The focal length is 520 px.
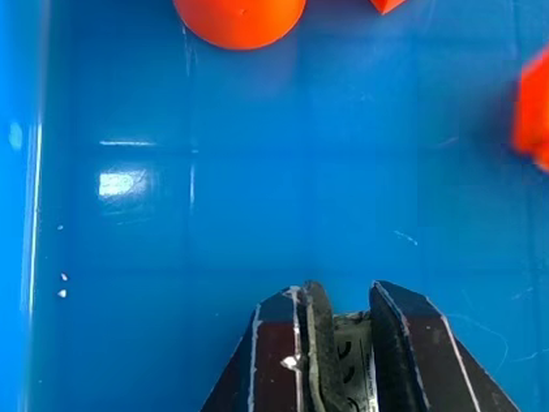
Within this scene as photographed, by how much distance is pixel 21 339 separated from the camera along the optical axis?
9.9 cm

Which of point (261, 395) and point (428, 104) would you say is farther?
point (428, 104)

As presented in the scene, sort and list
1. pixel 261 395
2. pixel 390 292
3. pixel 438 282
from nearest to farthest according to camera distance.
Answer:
pixel 261 395 → pixel 390 292 → pixel 438 282

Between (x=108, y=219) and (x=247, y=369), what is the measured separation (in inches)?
2.13

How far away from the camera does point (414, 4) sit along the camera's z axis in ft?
0.398

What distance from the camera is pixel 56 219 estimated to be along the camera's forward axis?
0.108 meters

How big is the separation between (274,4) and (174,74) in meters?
0.027

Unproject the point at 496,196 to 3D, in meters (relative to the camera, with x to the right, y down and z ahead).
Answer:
(0.050, -0.002, 0.114)

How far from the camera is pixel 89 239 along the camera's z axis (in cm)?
10.8

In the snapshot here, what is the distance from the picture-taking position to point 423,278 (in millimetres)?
110

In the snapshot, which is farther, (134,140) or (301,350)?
(134,140)

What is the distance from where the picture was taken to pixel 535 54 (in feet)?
0.395

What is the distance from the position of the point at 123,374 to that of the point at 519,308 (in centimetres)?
8.5

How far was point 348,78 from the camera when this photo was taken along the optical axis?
0.118 meters

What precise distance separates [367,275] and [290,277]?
1.7cm

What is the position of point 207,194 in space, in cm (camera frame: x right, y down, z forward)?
(-1.4, -0.2, 11.2)

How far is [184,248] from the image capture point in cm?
10.9

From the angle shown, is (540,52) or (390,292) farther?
(540,52)

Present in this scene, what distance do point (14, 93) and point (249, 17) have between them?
4.7cm

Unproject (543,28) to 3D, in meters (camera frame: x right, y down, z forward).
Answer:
(0.063, -0.042, 0.121)

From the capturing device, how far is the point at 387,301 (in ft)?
0.278

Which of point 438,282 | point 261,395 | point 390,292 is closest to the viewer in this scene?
point 261,395

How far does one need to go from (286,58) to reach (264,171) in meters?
0.026
